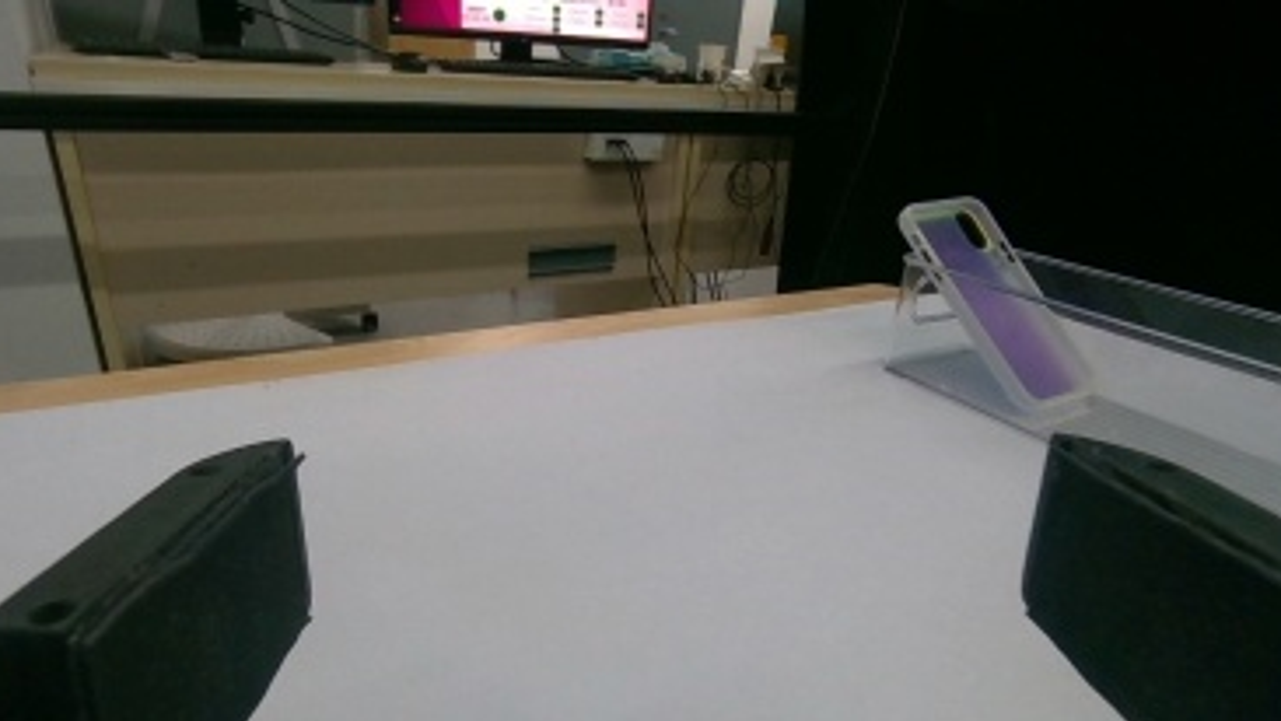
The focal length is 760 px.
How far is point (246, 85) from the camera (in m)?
1.205
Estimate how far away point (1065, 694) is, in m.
0.233
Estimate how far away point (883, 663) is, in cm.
24.2
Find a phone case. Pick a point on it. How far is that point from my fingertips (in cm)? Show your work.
Where the fingertips would meet: pixel (654, 463), depth ≈ 11.2 cm
Phone case: pixel (953, 236), depth ≈ 47.0 cm
Forward = object depth − fingertip depth = 47.0 − 11.2 = 35.8 cm
Right of the fingertips ≈ 22.1 cm
Down from the fingertips ≈ -12.0 cm
Total distance = √(forward² + right² + down²) = √(35.8² + 22.1² + (-12.0)²) = 43.7 cm
